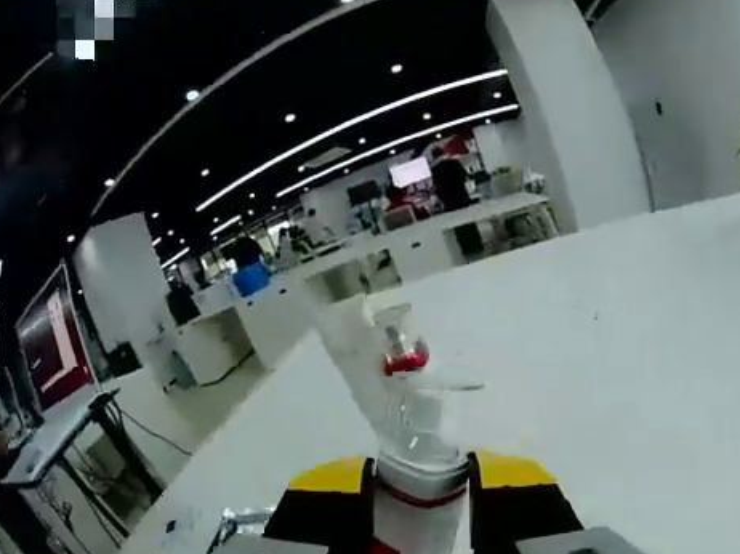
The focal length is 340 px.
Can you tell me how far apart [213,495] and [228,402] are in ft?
9.048

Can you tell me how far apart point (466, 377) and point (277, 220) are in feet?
18.455

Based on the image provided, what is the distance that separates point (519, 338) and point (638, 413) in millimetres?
252

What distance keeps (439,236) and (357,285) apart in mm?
1550

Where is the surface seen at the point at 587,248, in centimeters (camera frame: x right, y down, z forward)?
(55.1, -8.5, 74.1)

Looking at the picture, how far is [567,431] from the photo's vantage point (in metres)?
0.261

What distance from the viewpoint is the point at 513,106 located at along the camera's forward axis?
4.999m

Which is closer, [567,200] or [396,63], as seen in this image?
[567,200]

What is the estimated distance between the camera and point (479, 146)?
5371 millimetres

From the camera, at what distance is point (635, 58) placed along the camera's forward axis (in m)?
1.885

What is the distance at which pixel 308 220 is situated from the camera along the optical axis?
18.193 ft

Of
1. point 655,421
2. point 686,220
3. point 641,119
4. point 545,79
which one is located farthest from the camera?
point 641,119

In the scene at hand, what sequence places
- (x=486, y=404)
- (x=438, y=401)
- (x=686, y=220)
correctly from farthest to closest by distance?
(x=686, y=220) > (x=486, y=404) > (x=438, y=401)

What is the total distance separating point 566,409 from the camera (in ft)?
0.953

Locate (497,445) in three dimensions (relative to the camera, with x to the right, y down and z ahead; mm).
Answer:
(123, 168, 289)

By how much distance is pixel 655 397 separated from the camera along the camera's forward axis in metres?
0.232

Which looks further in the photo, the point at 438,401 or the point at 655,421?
the point at 655,421

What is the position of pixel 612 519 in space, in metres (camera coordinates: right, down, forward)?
(0.170, 0.175, 0.150)

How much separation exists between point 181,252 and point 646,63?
6982mm

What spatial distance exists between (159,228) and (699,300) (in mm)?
6435

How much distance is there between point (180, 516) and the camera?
0.337m

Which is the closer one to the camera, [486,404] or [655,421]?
[655,421]

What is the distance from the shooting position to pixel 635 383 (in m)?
0.267
